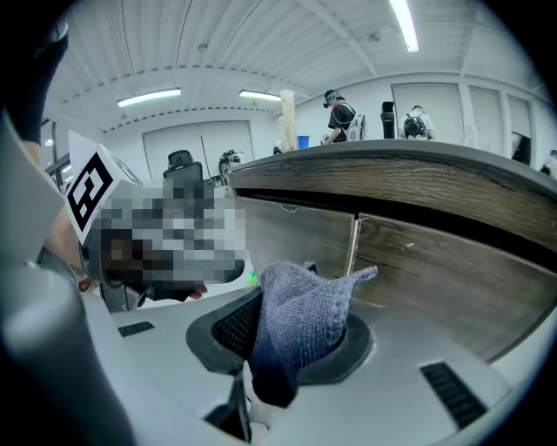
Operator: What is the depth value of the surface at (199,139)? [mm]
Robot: About 3357 millimeters from the camera.
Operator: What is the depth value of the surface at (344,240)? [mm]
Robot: About 194 millimeters from the camera.
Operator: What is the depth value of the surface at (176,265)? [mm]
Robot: About 91 millimeters from the camera.
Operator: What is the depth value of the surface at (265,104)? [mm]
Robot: About 3580 millimeters from the camera.
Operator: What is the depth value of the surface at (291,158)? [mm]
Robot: About 205 millimeters from the camera.
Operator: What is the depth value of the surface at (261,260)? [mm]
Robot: About 470 millimeters from the camera.
